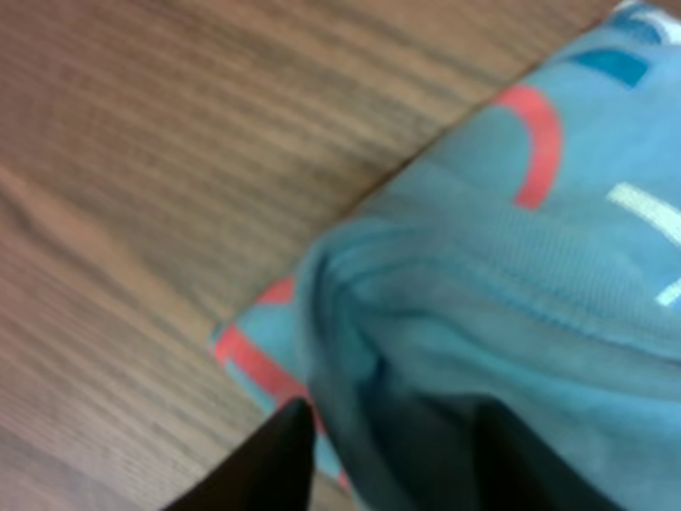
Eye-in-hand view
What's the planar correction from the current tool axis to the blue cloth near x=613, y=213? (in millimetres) right by 54 millimeters, up by 33 millimeters
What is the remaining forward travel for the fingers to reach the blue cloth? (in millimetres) 35 millimeters
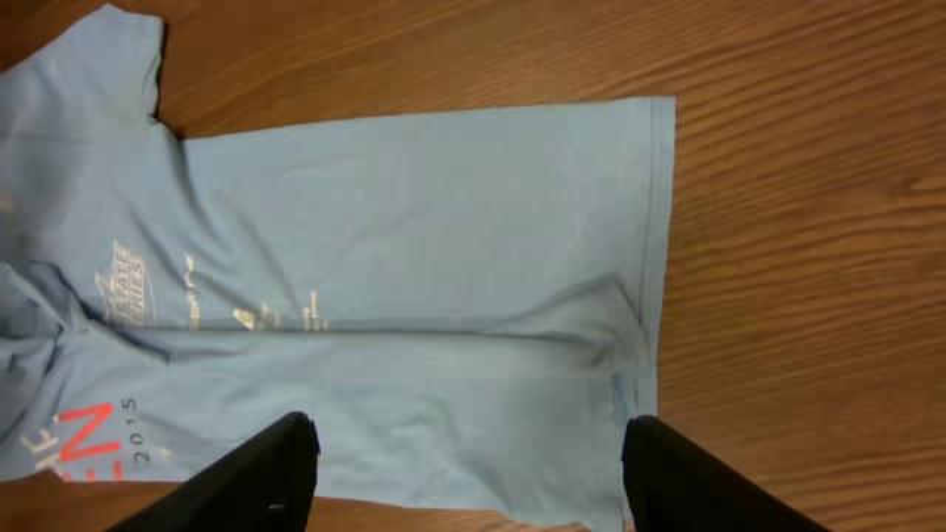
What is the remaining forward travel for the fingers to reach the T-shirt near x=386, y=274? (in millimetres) 262 millimeters
